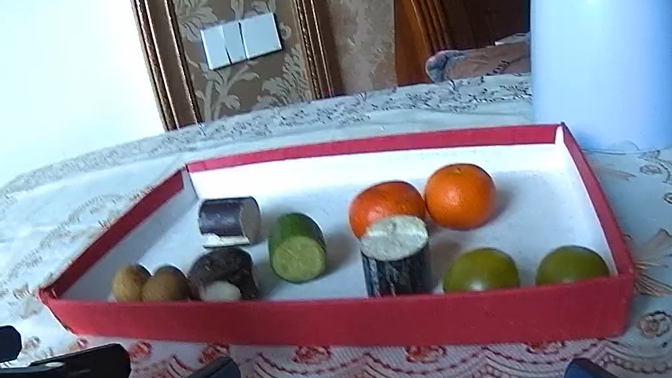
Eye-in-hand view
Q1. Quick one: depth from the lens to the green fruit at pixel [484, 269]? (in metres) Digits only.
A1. 0.208

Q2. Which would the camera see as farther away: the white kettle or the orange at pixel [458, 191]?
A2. white kettle

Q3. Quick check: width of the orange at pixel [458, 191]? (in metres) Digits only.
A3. 0.040

